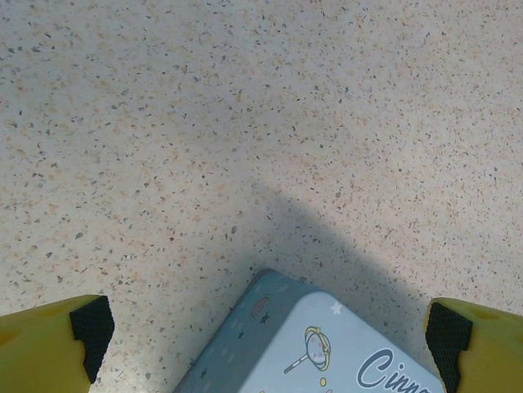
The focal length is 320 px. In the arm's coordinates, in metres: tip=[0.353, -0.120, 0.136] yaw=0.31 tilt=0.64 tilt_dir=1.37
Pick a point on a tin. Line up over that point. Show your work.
Tin: at (327, 345)
Spot straight below the gripper: (201, 260)
Gap right in the image ≈ 0.050 m
Gap up in the image ≈ -0.033 m
Image right, in the arm's axes = (cos(yaw), sin(yaw)) = (cos(0.31), sin(0.31)) = (0.952, 0.305)
Image up, in the arm's axes = (-sin(yaw), cos(yaw)) = (-0.305, 0.952)
Move = gap right × image right + gap up × image up = 0.050 × (0.952, 0.305) + (-0.033) × (-0.305, 0.952) = (0.058, -0.016) m
New position = tip + move = (0.353, -0.120) + (0.058, -0.016) = (0.411, -0.136) m
Length of the move = √(0.058² + (-0.016)²) = 0.060 m
Lined up to begin with (within 0.02 m)? 0.060 ≥ 0.02, so no
